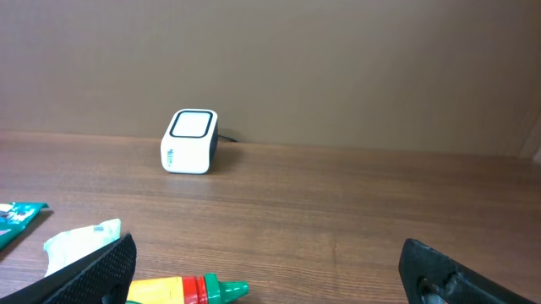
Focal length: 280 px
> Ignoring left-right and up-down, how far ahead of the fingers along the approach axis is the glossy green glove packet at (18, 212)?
22.7 cm.
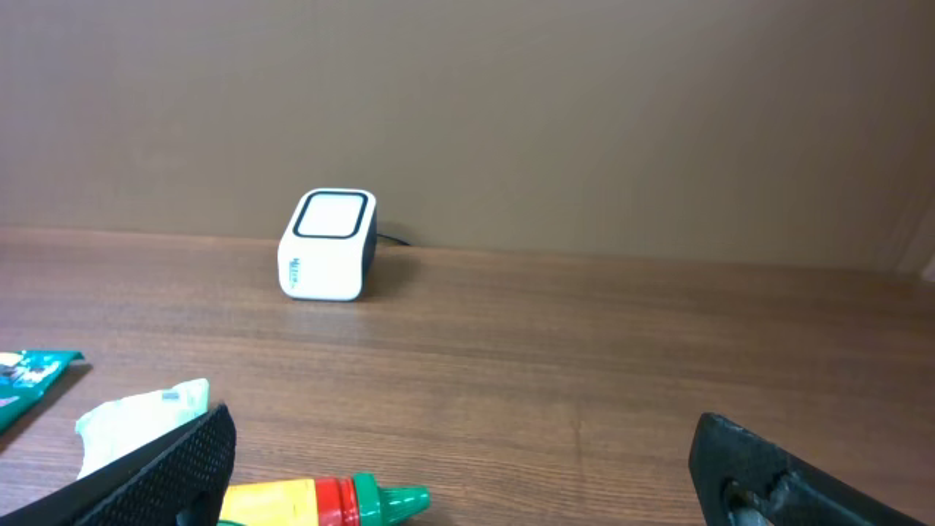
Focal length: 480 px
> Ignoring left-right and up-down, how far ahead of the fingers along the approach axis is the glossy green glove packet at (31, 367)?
22.7 cm.
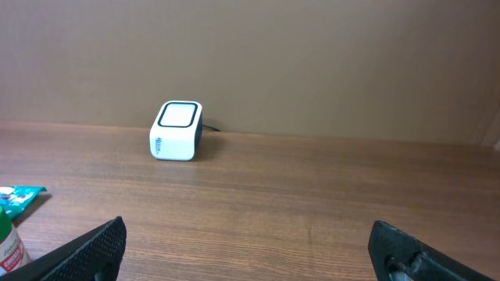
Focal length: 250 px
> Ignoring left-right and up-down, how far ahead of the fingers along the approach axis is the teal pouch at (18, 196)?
22.7 cm.
